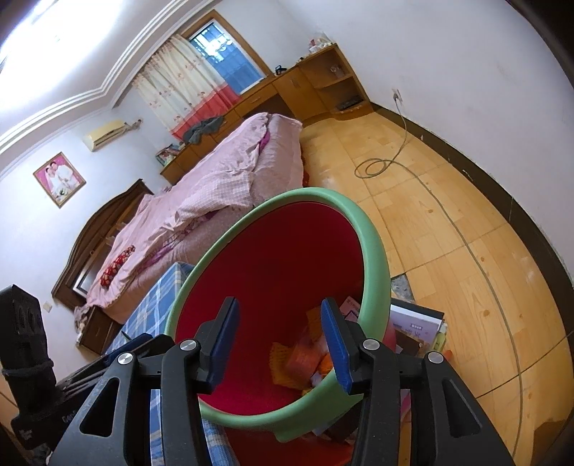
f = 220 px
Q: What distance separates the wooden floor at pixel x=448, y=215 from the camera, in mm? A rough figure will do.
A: Its depth is about 701 millimeters.
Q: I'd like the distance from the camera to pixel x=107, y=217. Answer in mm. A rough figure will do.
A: 2047 millimeters or so.
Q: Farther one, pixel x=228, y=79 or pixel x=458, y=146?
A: Pixel x=228, y=79 is further.
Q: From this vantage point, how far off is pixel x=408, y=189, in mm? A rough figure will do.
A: I'd estimate 935 millimeters.
